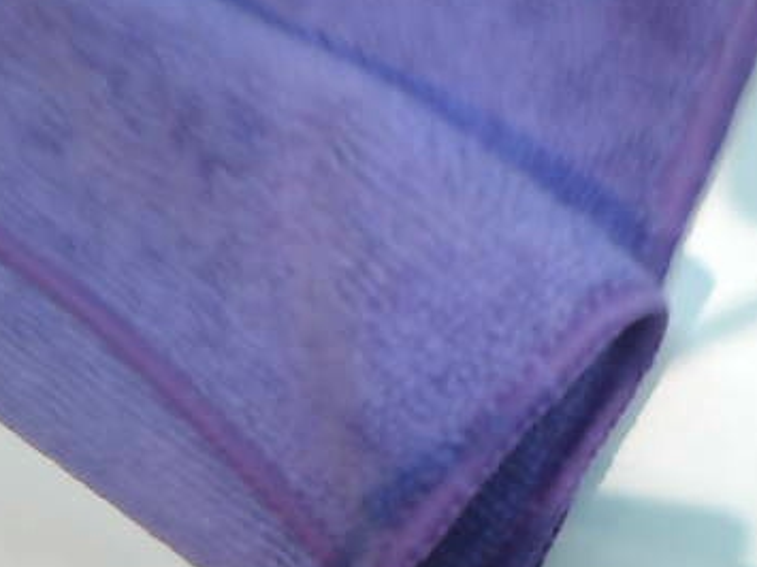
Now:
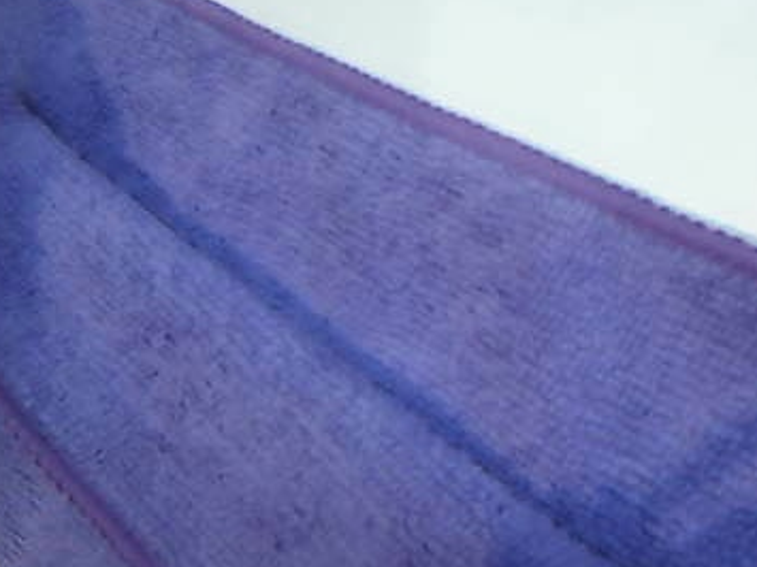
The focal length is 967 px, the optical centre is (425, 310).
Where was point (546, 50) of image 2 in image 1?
out of view
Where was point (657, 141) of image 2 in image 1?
out of view
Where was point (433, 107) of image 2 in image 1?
out of view
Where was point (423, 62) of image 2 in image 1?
out of view
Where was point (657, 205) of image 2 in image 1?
out of view
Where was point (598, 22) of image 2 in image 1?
out of view
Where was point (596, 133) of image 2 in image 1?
out of view
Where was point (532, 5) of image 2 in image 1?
out of view
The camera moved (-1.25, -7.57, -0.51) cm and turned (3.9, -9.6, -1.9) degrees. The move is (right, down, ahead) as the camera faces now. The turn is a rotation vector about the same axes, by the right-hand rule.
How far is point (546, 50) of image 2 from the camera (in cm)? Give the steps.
Match in image 1: out of view, so can't triangulate
Depth ≈ 16.6 cm
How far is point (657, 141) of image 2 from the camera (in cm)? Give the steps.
Match in image 1: out of view, so can't triangulate
Depth ≈ 15.5 cm
